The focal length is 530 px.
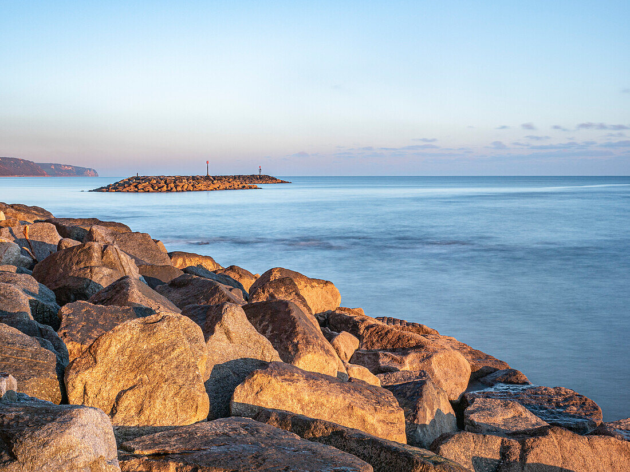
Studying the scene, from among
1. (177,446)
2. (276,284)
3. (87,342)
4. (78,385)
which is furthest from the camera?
(276,284)

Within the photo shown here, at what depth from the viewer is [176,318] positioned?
10.9ft

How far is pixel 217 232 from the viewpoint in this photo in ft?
76.8

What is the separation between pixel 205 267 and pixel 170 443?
25.8 feet

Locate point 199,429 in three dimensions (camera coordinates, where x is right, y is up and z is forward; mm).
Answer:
(-576, -967, 2648)

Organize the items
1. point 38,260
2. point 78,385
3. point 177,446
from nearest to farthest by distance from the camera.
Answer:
point 177,446
point 78,385
point 38,260

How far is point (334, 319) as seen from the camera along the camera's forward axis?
6801 millimetres

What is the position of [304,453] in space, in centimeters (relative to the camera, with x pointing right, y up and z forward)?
(-5, -100, 242)

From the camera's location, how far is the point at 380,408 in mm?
3385

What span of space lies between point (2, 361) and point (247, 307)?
7.29ft

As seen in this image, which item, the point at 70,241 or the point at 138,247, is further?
the point at 138,247

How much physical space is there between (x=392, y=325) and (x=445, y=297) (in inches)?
180

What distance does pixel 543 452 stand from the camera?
3504mm

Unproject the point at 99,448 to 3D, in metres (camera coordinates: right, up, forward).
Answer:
(-0.87, -0.86, 2.13)

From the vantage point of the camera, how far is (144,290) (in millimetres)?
4621

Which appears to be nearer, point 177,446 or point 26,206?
point 177,446

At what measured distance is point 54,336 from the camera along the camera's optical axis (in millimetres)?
3574

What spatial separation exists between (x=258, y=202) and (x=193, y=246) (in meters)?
25.5

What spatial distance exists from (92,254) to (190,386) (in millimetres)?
3193

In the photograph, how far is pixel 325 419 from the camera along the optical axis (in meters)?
3.27

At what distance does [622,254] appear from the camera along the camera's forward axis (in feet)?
57.9

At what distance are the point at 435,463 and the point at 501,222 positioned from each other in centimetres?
2734

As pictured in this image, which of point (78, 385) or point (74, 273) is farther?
point (74, 273)
